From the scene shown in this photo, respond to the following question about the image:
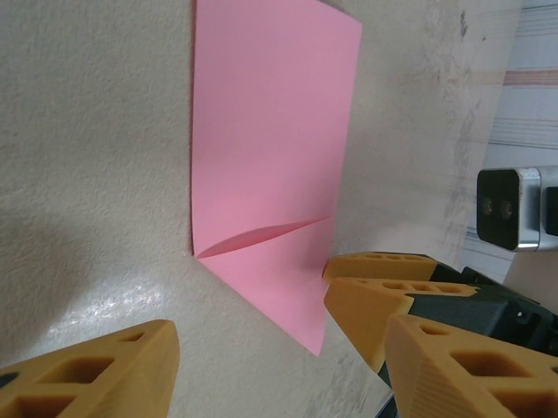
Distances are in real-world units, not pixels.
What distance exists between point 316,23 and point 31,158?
0.128 meters

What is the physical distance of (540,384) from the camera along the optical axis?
0.190ft

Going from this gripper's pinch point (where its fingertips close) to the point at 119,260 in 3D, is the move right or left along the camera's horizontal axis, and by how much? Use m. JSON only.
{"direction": "left", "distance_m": 0.049}

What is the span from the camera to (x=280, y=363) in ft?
0.646

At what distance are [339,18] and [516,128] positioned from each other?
596 mm

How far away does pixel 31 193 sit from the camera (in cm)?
8.3

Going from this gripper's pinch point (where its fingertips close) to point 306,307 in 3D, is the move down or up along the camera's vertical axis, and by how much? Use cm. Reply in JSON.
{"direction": "down", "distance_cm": 2.7}

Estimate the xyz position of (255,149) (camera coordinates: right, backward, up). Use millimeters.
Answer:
(-8, -141, 24)

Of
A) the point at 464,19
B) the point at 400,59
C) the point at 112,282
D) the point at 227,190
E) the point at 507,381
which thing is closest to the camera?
the point at 507,381

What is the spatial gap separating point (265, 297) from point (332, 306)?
3.3 cm

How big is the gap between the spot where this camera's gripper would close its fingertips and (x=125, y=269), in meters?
0.052

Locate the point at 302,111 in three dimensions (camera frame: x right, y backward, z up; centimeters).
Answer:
(1.3, -16.0, 4.5)

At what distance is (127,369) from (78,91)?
0.223 feet

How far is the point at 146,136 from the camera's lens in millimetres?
103

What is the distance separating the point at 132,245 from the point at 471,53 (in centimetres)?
41.7

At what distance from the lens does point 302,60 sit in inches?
5.99

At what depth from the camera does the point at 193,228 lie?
125mm

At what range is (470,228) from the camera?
2.157 ft

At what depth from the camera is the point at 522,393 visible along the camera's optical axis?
0.058 meters

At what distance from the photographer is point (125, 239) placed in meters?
0.105

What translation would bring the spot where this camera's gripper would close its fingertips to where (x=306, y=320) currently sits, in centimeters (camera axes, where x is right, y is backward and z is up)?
(1.8, -11.4, -3.6)

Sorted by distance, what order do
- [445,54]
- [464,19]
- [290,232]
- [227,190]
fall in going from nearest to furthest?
[227,190] < [290,232] < [445,54] < [464,19]

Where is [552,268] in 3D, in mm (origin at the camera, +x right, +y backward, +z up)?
(131, -159, -29)

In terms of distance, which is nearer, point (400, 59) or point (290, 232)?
point (290, 232)

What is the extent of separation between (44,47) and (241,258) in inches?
3.98

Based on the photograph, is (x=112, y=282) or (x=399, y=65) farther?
(x=399, y=65)

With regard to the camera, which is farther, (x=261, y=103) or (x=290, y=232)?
(x=290, y=232)
